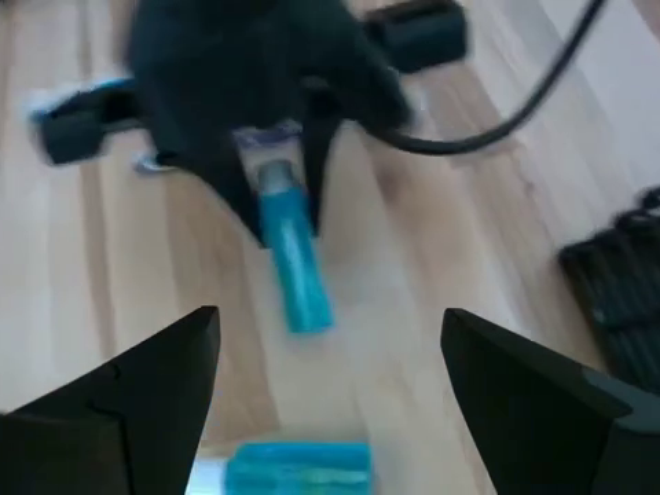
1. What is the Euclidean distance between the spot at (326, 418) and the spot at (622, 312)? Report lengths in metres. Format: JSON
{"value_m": 0.145}
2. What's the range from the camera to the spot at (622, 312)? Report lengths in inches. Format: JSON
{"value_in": 8.2}
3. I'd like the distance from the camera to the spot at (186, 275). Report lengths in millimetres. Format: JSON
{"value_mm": 266}
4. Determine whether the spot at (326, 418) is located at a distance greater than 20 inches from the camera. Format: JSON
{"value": false}
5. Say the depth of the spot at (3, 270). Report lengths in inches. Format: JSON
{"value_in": 11.2}
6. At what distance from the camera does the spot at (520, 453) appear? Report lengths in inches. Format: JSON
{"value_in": 3.1}
